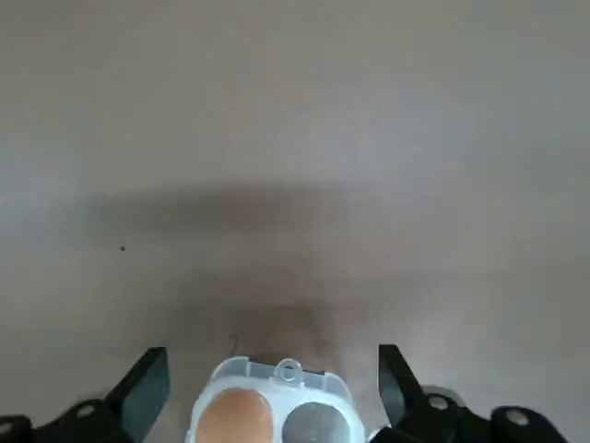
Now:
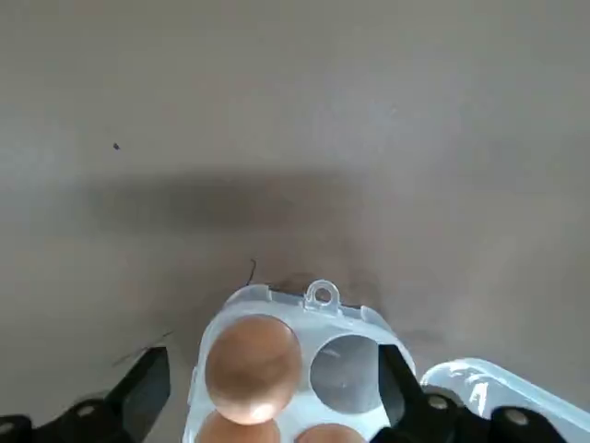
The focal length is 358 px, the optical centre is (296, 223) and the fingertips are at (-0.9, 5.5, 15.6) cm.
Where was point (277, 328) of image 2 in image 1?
[253, 399]
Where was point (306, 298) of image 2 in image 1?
[275, 374]
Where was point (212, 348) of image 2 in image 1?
[201, 420]
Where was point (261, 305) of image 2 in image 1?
[240, 379]
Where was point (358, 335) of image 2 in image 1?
[318, 402]
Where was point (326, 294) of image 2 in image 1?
[291, 371]
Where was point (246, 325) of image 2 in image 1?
[229, 397]
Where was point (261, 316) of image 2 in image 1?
[240, 388]
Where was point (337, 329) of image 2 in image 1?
[301, 398]
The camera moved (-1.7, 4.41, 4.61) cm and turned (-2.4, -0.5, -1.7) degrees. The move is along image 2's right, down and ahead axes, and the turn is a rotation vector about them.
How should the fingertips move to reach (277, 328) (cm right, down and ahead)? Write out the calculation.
Match in image 1: (253, 399)
Lens distortion: small
Without the rotation = (253, 399) rotated by (2.4, 0.5, 1.7) degrees = (252, 379)
Shift in y = 379 - 328 = 51 px
Pixels from centre = 379 - 223 = 156 px
Depth = (focal length * move down - pixels from centre * move ahead) / shift = (358 * 4.41 - 156 * 4.61) / 51 = (1578.78 - 719.16) / 51 = 859.62 / 51 = 16.9 cm
Right of the camera = (x - centre x) * depth / focal length = (277 - 296) * 16.9 / 358 = -0.9 cm
Down from the camera = (y - centre y) * depth / focal length = (328 - 223) * 16.9 / 358 = 5.0 cm
From the fingertips = (right, down, depth) - fingertips = (-0.9, 5.0, 16.9) - (-0.9, 5.5, 15.6) = (0.0, -0.5, 1.3) cm
Is that point where the fingertips would close? maybe
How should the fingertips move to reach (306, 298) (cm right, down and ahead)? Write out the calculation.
Match in image 1: (275, 374)
Lens distortion: small
Without the rotation = (275, 374) rotated by (2.4, 0.5, 1.7) degrees = (274, 356)
Shift in y = 356 - 298 = 58 px
Pixels from centre = 356 - 223 = 133 px
Depth = (focal length * move down - pixels from centre * move ahead) / shift = (358 * 4.41 - 133 * 4.61) / 58 = (1578.78 - 613.13) / 58 = 965.65 / 58 = 16.6 cm
Right of the camera = (x - centre x) * depth / focal length = (306 - 296) * 16.6 / 358 = 0.5 cm
Down from the camera = (y - centre y) * depth / focal length = (298 - 223) * 16.6 / 358 = 3.5 cm
From the fingertips = (right, down, depth) - fingertips = (0.5, 3.5, 16.6) - (-0.9, 5.5, 15.6) = (1.4, -2.0, 1.0) cm
Is that point where the fingertips would close? maybe
